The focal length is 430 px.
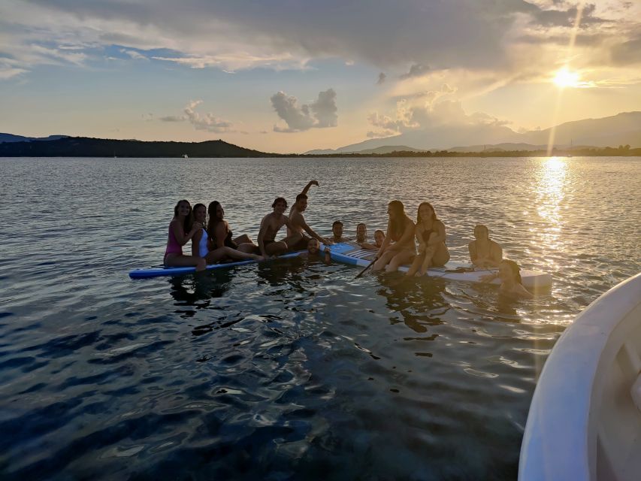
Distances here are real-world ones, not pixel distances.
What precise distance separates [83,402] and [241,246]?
26.9 ft

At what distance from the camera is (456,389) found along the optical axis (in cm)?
568

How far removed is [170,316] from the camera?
8.67 m

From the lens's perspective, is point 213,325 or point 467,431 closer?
point 467,431

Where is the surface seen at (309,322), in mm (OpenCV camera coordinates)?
(-201, 1558, 8219)

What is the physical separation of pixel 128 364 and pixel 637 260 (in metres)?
13.6

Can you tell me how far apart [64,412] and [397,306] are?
20.2 feet

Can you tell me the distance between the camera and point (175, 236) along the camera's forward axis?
1157 centimetres

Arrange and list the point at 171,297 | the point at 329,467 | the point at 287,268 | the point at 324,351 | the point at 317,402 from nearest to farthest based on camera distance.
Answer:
1. the point at 329,467
2. the point at 317,402
3. the point at 324,351
4. the point at 171,297
5. the point at 287,268

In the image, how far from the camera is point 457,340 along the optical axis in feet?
23.8

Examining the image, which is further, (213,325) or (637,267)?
(637,267)

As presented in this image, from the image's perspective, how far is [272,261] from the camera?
13.2 meters

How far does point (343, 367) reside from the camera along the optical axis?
6.39 meters

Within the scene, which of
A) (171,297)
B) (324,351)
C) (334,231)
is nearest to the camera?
(324,351)

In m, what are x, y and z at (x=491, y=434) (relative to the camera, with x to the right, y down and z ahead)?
(1.87, 2.12, 4.70)

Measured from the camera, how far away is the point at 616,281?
33.8ft

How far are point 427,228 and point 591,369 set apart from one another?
771cm

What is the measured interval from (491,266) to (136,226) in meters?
16.5

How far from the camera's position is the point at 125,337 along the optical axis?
24.9 feet

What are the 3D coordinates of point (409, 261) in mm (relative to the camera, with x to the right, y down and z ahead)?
(2405, 560, 11664)

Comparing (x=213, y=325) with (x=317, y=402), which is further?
(x=213, y=325)

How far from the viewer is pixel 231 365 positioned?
6469 mm

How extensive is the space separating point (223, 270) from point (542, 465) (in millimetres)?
10580
